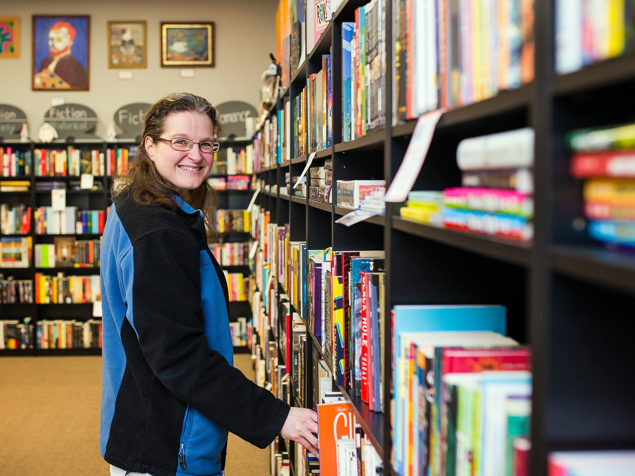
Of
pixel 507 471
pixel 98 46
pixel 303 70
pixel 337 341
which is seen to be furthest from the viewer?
pixel 98 46

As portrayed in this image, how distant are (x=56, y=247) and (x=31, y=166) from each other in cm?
89

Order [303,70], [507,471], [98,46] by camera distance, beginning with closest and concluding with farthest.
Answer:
[507,471] < [303,70] < [98,46]

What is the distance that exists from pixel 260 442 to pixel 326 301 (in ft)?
1.29

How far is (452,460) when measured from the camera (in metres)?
0.72

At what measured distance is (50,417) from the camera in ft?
14.7

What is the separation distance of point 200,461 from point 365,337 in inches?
26.0

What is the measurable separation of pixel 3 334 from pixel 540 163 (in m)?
6.84

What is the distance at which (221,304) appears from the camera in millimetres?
1656

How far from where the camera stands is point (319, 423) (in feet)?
4.61

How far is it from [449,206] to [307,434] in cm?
99

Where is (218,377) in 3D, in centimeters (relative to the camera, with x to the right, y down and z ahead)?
(-24, 35, 150)

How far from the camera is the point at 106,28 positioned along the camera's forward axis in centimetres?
676

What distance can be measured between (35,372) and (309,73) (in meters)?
4.85

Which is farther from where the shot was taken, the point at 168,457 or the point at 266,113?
the point at 266,113

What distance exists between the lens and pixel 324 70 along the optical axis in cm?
167

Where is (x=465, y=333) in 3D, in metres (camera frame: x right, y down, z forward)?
(0.23, 0.15, 0.95)

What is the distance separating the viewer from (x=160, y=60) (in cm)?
682

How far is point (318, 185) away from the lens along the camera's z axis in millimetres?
1891

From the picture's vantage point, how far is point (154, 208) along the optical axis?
1.55 metres

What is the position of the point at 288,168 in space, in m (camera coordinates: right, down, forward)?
(-0.15, -0.37, 3.24)

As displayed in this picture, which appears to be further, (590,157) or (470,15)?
(470,15)

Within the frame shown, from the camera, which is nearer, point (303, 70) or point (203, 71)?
point (303, 70)
